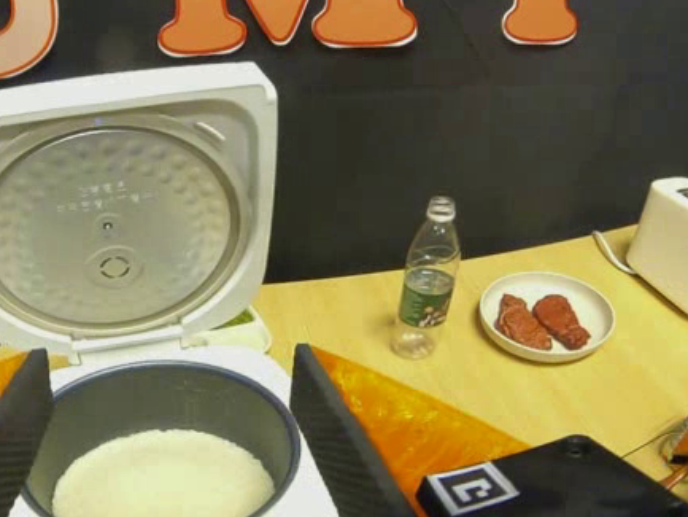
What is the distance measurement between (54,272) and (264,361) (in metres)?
0.19

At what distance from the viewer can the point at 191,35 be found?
577mm

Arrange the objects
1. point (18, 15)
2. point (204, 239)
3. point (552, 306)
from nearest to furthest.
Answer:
point (204, 239)
point (18, 15)
point (552, 306)

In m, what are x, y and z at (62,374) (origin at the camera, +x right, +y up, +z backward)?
(-0.224, -0.123, -0.375)

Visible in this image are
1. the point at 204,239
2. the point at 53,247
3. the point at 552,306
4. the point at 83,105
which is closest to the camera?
the point at 83,105

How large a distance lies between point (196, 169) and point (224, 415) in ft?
0.82

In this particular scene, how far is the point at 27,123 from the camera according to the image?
0.783ft

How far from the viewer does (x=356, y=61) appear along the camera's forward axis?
64.1 centimetres

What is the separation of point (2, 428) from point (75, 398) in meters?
0.31

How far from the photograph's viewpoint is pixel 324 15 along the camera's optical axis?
593 mm

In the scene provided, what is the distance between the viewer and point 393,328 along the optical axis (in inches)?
27.92

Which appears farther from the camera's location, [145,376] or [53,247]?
[145,376]

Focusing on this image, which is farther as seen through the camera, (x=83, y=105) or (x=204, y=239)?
(x=204, y=239)

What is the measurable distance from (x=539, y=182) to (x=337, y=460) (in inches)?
31.28

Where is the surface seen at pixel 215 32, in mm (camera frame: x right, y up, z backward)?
(-154, 331, -581)

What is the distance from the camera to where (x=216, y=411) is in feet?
1.39

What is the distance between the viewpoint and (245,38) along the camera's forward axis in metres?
0.59

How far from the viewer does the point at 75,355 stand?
0.38 meters

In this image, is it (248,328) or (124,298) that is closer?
(124,298)

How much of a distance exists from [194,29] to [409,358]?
55.6 centimetres

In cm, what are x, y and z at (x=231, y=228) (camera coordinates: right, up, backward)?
(-8.4, 2.5, -37.0)

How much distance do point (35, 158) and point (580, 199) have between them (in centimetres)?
87.3

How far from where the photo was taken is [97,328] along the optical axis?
1.252 feet
